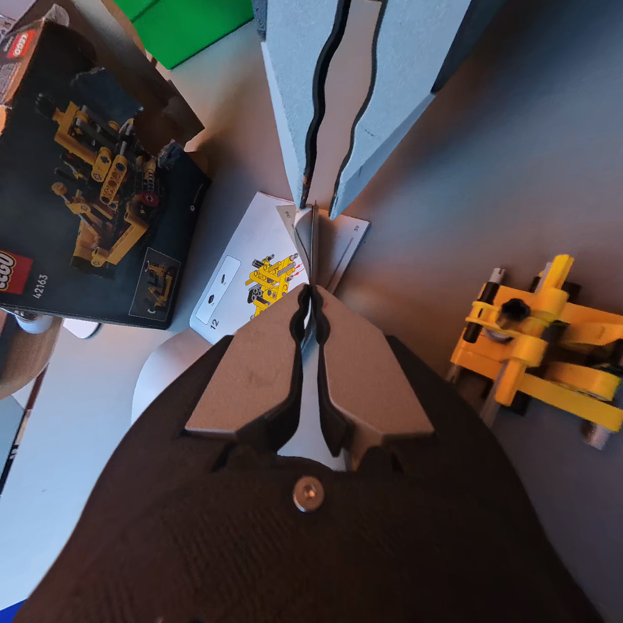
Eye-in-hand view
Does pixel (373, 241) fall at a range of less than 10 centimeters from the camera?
No.

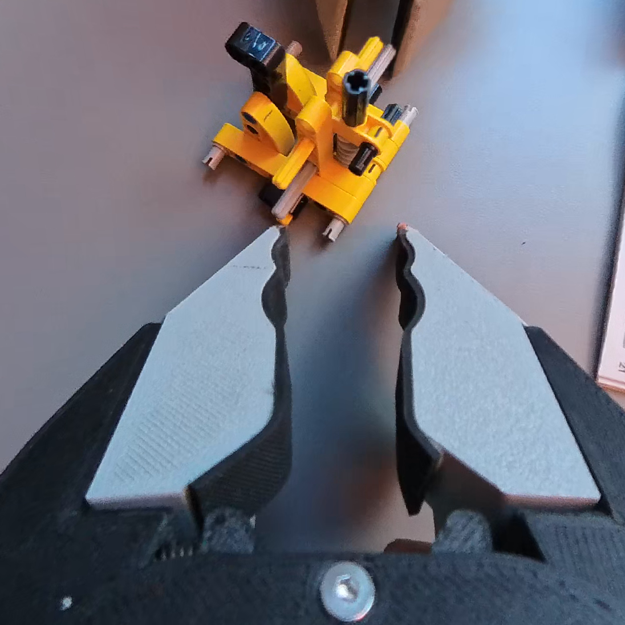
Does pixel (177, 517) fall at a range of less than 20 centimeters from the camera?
Yes.

